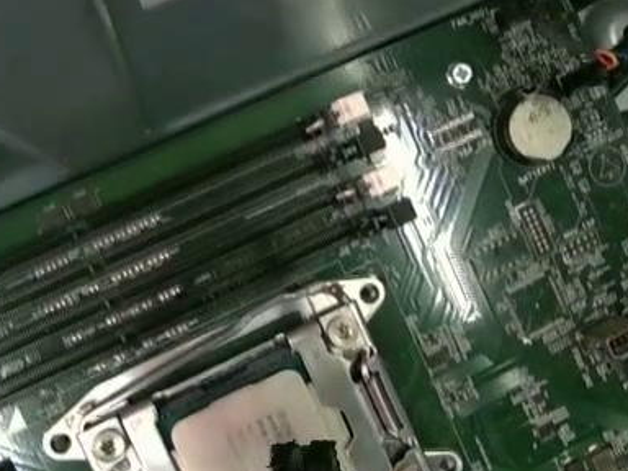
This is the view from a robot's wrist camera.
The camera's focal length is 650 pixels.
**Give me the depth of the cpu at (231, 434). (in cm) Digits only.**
17.3

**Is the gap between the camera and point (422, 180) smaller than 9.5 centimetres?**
no

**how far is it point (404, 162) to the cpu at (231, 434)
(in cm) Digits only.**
9.0

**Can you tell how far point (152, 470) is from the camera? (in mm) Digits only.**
171

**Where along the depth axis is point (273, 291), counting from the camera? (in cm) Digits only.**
18.1

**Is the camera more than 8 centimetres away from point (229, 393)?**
yes

